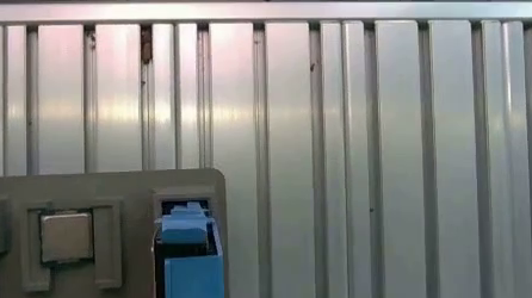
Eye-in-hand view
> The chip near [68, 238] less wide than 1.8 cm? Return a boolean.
False
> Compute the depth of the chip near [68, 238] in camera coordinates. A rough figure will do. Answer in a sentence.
Along the camera's viewing axis, the chip near [68, 238] is 31 cm out.
